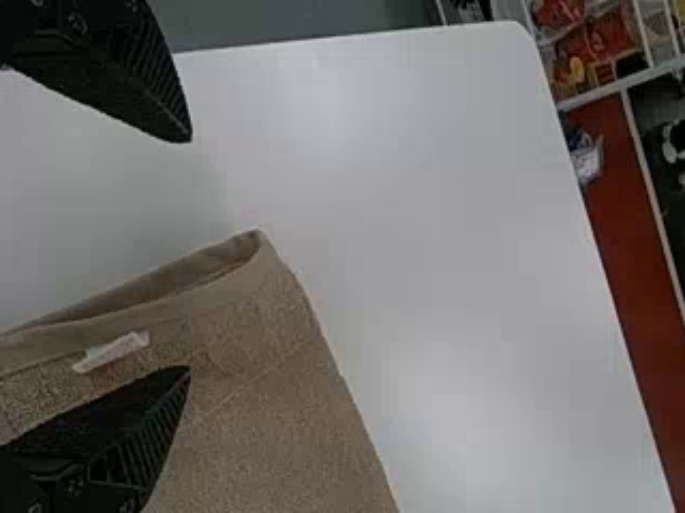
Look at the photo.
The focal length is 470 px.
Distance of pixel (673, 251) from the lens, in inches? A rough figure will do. around 111 in
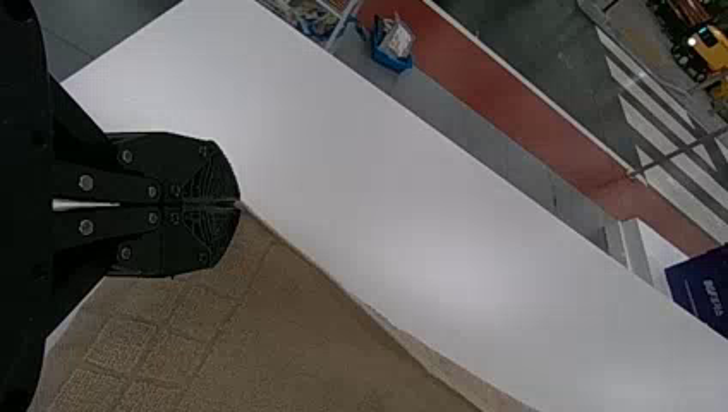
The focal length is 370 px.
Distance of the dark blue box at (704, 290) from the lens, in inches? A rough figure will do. around 75 in
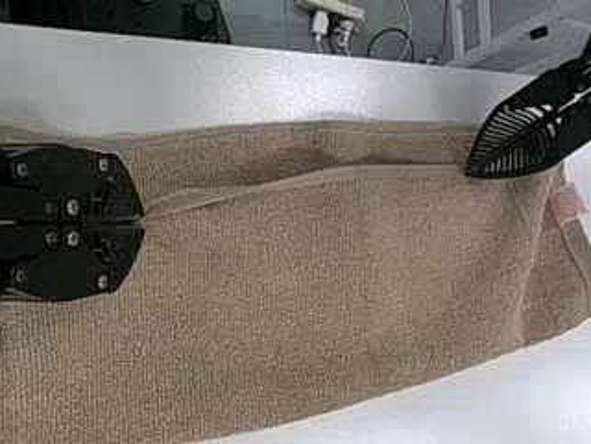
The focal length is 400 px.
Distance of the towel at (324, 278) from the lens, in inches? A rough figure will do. around 10 in
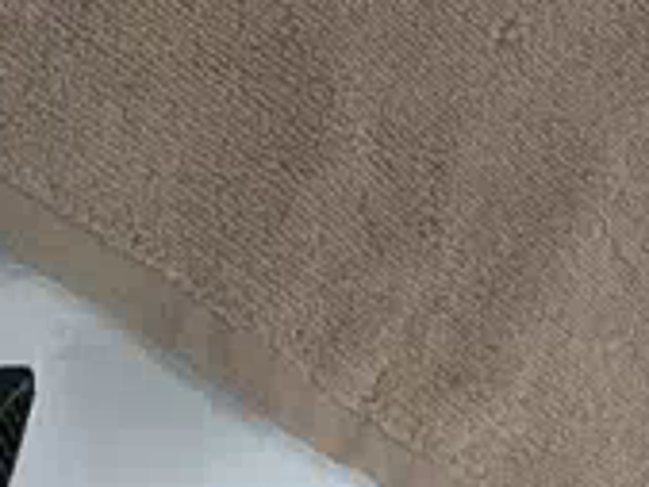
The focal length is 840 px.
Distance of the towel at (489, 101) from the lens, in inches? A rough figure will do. around 9 in
